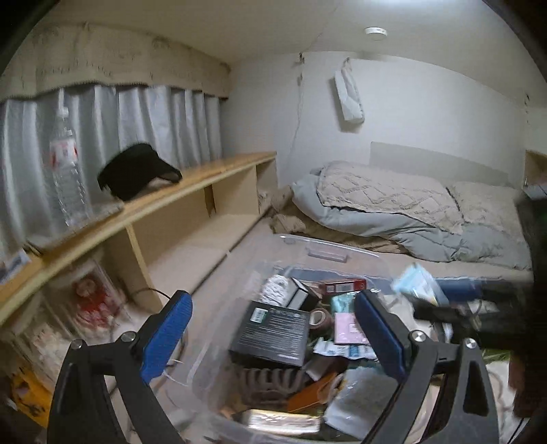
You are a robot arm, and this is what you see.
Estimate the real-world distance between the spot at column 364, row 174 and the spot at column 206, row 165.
70.0 cm

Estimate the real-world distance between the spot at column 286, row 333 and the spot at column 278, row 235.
63.7 cm

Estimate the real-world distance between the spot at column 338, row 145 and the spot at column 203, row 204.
81.0 cm

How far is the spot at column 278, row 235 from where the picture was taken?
89.3 cm

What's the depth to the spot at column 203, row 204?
99.4 cm

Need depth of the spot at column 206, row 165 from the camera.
82.3 cm

